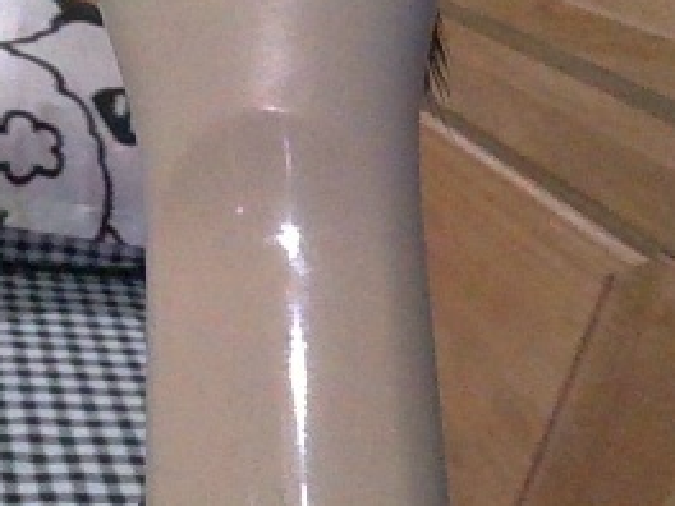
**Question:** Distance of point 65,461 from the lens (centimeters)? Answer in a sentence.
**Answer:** From the lens, point 65,461 is about 63.4cm away.

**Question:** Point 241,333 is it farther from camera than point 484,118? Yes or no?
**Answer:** no

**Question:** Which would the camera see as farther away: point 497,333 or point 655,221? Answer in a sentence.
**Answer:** Between point 497,333 and point 655,221, the more distant from the lens is point 497,333.

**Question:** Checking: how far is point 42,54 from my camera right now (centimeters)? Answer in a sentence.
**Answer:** Point 42,54 lies at roughly 85.4cm from the camera.

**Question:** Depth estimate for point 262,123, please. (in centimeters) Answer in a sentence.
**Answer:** The picture puts point 262,123 at a depth of 8.2cm.

